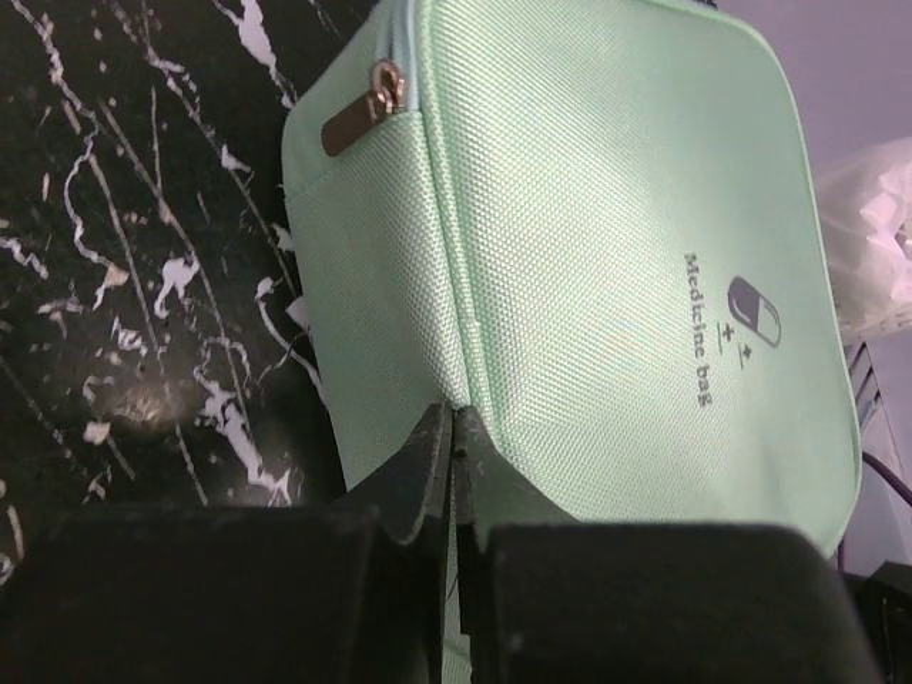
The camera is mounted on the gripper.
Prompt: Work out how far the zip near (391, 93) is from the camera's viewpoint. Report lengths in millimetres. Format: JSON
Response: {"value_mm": 143}

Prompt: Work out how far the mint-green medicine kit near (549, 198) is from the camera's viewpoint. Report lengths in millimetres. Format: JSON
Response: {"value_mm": 158}

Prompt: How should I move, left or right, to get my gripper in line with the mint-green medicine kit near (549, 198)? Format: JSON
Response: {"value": "right"}

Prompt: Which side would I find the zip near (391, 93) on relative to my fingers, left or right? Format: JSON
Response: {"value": "left"}

